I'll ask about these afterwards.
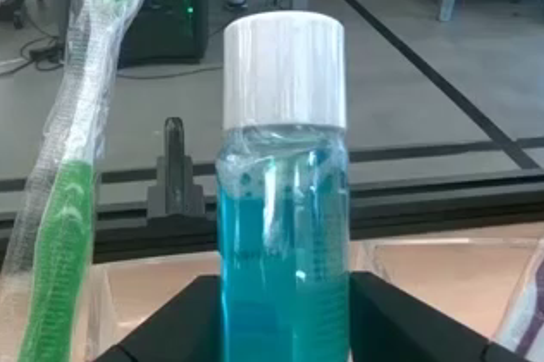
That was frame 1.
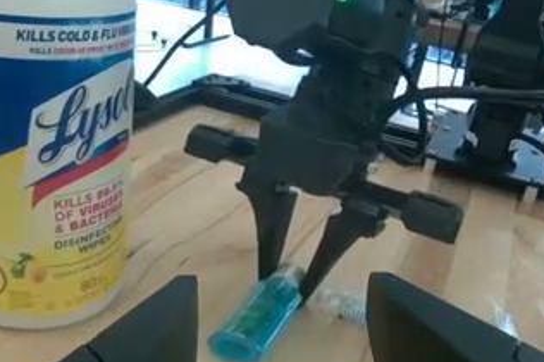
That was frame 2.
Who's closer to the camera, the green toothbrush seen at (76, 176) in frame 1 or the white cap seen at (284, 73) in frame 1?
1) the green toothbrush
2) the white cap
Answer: 2
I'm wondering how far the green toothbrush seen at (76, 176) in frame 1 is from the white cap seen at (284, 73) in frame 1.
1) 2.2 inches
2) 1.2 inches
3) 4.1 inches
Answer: 1
